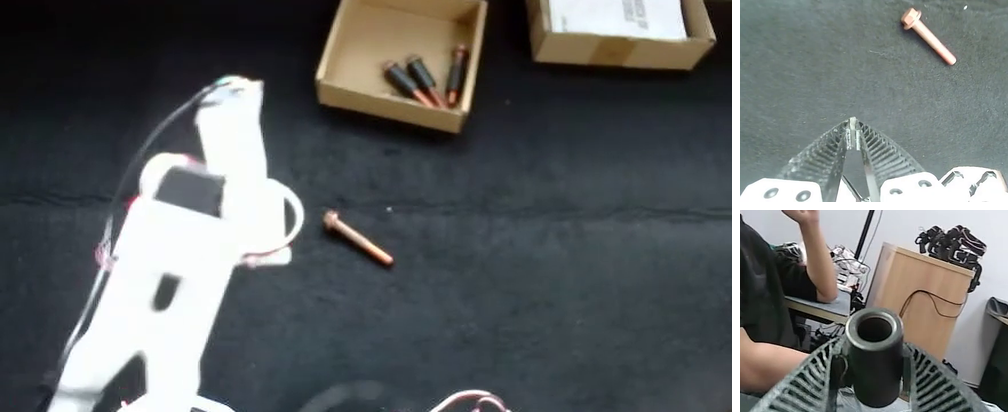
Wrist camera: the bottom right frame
Operator: I'm trying to figure out how much farther back pixel x=831, y=226 is than pixel x=790, y=293. Any idea?
Robot: 1.23 meters
Operator: Taking depth into account, what's the distance between pixel x=790, y=293 and pixel x=989, y=228?
Robot: 1.68 meters
Operator: Camera-wise, pixel x=935, y=330 or pixel x=989, y=228, which is closer?
Robot: pixel x=935, y=330
Operator: What depth would a depth sensor at the camera report for pixel x=956, y=368?
Robot: 2.38 meters
Operator: How far does the camera sit from pixel x=1007, y=239?
Robot: 2.15 meters
